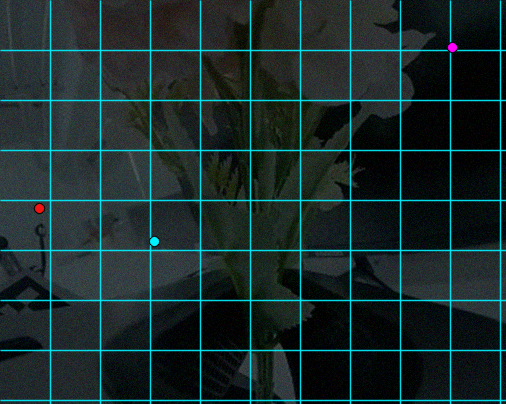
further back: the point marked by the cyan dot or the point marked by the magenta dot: point marked by the cyan dot
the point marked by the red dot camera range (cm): 278
